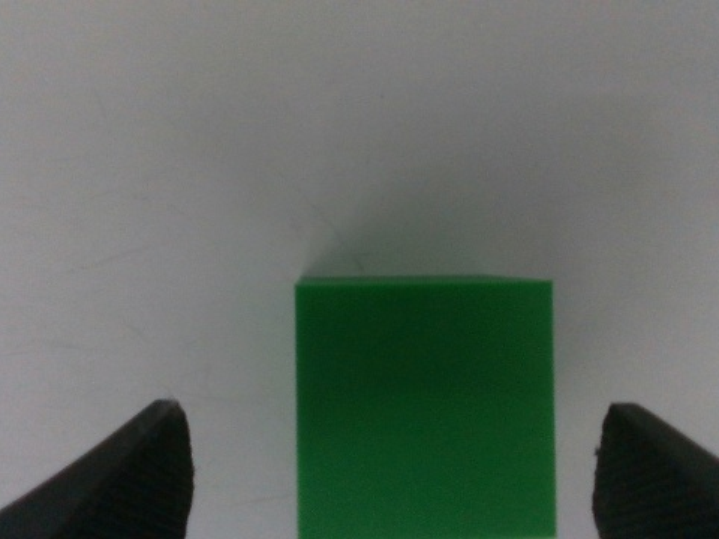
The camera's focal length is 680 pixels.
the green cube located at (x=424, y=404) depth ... 0.126 m
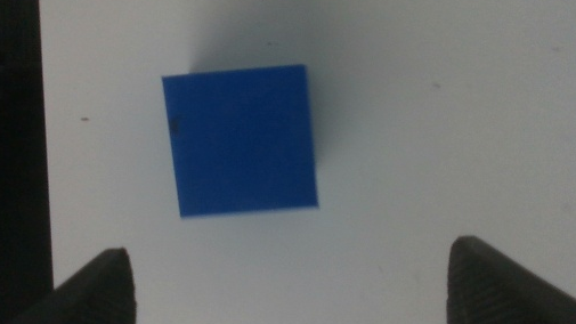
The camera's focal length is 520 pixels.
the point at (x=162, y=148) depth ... 0.235 m
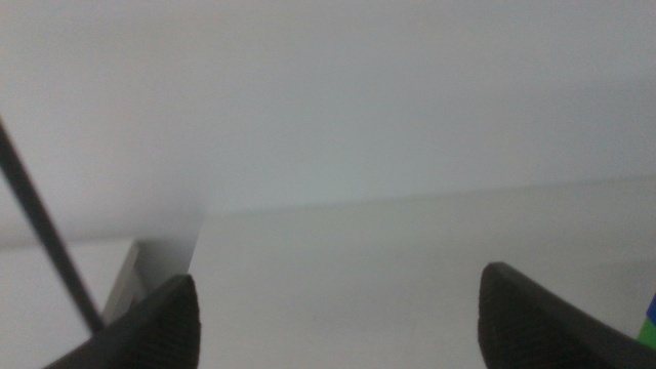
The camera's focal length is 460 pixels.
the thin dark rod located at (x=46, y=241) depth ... 0.394 m
